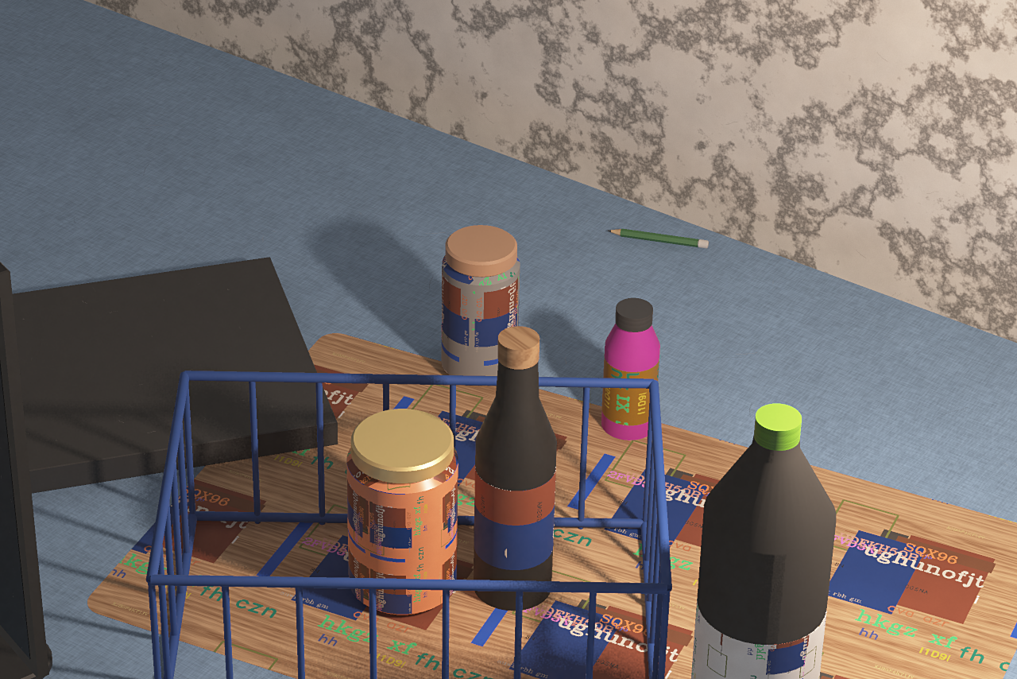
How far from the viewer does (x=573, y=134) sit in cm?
273.3

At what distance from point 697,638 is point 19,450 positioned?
0.48 metres

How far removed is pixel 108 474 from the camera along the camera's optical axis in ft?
7.50

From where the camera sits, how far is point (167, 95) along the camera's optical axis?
2.79m

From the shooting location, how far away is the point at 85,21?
2.91 metres

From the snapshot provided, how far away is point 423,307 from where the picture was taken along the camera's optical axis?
8.206 feet

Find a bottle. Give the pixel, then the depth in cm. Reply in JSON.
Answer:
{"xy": [629, 361], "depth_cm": 230.4}

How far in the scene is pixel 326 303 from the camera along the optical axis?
2.50m

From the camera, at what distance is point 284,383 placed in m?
2.36

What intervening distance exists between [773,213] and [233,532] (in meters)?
0.66

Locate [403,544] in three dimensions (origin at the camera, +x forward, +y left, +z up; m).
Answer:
(2.117, 0.078, -0.151)

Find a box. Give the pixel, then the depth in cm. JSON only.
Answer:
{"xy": [136, 359], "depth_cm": 238.8}

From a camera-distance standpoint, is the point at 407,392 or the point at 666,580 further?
the point at 407,392

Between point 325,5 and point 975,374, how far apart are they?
79.1 centimetres

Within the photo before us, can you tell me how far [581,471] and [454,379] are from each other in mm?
131

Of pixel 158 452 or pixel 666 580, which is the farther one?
pixel 158 452

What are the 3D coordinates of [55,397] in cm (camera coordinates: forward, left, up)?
(234.2, 37.0, -4.8)

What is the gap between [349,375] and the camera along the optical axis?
2170mm
